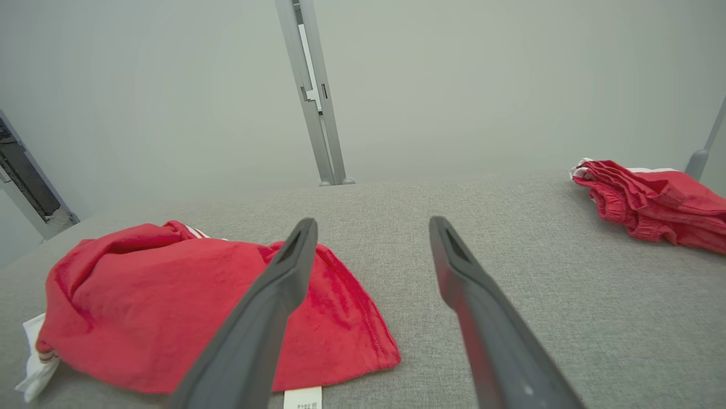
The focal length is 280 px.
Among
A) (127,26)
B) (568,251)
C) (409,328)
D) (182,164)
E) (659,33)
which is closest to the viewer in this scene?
(409,328)

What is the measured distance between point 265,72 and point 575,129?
797 millimetres

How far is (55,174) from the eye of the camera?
3.028ft

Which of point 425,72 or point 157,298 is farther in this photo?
point 425,72

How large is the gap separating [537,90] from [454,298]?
0.757 m

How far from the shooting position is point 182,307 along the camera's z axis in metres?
0.206

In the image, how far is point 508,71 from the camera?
645 millimetres

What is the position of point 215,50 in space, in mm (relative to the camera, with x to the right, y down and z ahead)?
(-367, -379, 685)

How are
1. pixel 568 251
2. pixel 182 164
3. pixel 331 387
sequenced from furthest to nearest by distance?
pixel 182 164 > pixel 568 251 > pixel 331 387

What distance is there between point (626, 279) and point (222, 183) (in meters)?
0.934

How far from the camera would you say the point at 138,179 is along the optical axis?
898 millimetres

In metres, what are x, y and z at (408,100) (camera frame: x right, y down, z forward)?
(0.117, -0.255, 0.700)

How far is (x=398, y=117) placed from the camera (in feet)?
2.370

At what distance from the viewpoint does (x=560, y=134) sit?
0.701m

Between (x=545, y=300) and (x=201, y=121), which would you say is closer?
(x=545, y=300)

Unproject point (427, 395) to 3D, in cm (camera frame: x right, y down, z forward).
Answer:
(4.3, 12.6, 18.0)

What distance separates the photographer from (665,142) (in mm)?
682

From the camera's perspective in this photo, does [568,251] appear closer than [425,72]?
Yes

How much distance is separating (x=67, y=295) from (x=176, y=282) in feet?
0.326

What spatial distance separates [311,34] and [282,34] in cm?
7.1

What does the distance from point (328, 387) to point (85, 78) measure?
3.455 ft

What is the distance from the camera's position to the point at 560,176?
40.3 cm

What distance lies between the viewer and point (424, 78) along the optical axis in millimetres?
670
